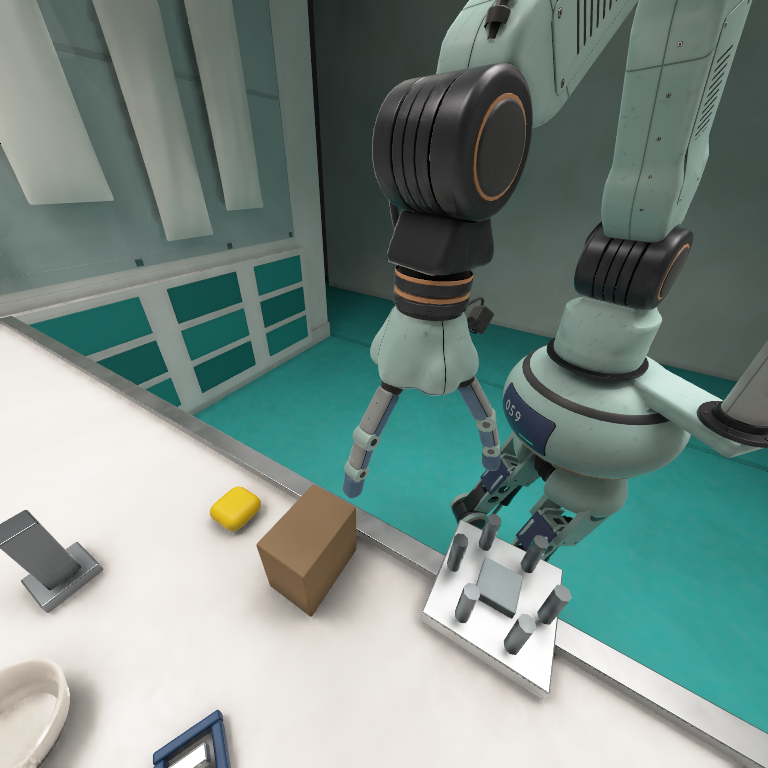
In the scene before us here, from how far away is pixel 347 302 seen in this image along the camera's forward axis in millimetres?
3579

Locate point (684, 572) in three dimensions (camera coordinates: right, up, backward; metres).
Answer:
(1.181, -0.741, -1.263)

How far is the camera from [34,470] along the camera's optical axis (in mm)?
503

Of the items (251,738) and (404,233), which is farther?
(251,738)

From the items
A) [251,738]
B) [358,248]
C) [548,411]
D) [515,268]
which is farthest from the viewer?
[358,248]

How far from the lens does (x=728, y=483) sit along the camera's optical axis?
5.396ft

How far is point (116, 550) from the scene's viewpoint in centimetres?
40.6

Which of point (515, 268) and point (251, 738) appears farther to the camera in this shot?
point (515, 268)

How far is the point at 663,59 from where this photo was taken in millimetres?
316

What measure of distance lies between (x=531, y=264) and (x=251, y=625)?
313.6 centimetres

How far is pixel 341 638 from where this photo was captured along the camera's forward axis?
13.39 inches

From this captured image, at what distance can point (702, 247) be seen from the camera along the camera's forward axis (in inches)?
88.06

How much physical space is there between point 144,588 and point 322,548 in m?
0.23

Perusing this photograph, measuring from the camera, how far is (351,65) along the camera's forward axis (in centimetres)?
278.4

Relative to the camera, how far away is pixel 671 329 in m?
2.54

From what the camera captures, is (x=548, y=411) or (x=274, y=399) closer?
(x=548, y=411)

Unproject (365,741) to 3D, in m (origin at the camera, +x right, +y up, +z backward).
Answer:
(-0.016, -0.312, -0.280)

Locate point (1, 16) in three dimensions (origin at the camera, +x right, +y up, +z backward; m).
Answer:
(-1.070, 1.028, -0.899)

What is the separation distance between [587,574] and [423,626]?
1.25 m

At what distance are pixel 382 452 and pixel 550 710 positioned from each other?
143.9 cm

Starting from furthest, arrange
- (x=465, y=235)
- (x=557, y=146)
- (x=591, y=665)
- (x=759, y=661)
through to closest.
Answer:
(x=557, y=146)
(x=759, y=661)
(x=591, y=665)
(x=465, y=235)

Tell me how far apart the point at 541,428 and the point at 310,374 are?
1.93m

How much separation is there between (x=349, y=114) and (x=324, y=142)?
0.38 meters
